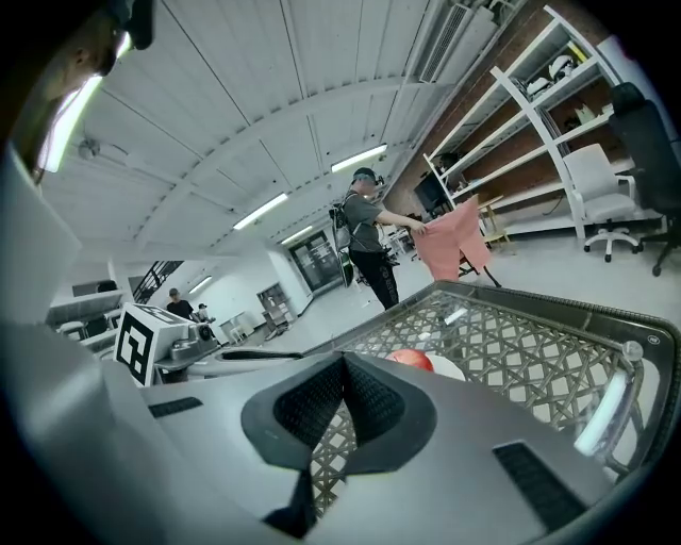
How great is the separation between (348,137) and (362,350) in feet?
11.52

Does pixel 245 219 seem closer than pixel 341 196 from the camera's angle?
Yes

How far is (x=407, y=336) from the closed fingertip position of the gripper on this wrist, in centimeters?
33.4

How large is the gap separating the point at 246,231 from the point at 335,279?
3100 mm

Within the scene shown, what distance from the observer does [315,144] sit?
7.688 feet

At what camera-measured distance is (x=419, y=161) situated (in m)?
3.53

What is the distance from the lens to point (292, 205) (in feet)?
13.13

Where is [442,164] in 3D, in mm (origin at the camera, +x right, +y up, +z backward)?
(1783, 1978, -2320)

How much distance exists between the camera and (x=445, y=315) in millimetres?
361

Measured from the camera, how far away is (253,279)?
4.38 metres

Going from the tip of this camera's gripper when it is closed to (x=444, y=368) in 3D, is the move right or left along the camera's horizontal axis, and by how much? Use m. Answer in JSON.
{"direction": "right", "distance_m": 0.165}

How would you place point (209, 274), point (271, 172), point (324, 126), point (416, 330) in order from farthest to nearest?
point (209, 274)
point (271, 172)
point (324, 126)
point (416, 330)

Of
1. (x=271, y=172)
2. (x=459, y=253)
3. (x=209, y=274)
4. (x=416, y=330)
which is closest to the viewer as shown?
(x=416, y=330)

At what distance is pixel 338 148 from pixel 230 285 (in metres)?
4.67

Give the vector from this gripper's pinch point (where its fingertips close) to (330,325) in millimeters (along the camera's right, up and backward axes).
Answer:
(-238, -902, -2781)

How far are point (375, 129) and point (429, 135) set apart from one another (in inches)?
53.75

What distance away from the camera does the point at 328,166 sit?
321.9cm

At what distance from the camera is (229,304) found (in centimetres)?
432.2

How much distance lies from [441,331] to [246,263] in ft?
16.64

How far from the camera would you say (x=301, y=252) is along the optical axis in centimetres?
528.3

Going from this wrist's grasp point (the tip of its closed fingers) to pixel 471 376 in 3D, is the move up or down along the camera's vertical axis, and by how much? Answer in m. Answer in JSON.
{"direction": "down", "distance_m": 0.104}

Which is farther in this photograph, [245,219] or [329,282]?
[329,282]

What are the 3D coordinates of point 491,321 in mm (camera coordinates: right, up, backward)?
(290, -95, -244)

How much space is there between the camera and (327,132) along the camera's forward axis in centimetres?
218.3

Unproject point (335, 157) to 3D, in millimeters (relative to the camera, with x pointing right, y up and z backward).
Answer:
(-169, 2475, -2981)

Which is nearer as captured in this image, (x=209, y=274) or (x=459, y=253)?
(x=459, y=253)

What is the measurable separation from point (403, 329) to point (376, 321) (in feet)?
0.40
